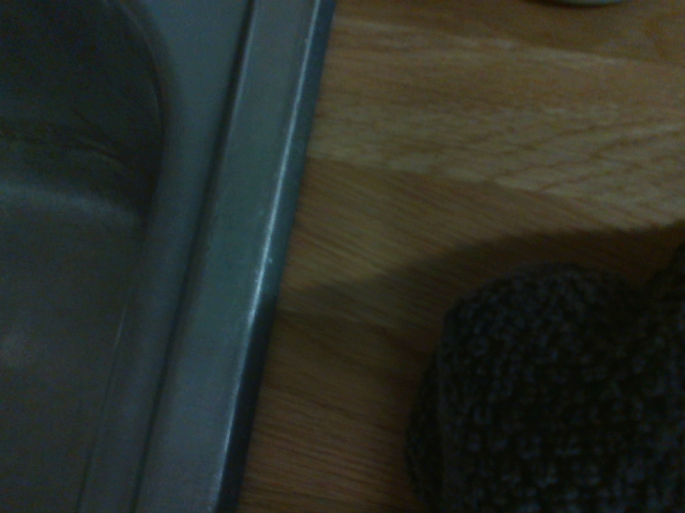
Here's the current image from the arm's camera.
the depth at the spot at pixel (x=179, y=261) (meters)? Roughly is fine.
around 0.20 meters

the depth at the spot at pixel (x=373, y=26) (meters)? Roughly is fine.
around 0.23 meters

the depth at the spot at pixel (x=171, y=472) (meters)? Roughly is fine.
around 0.19 meters

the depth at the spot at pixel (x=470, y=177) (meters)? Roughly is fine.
around 0.21 meters

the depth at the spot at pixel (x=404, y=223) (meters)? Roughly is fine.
around 0.21 meters

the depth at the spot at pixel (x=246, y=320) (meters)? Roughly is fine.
around 0.19 meters

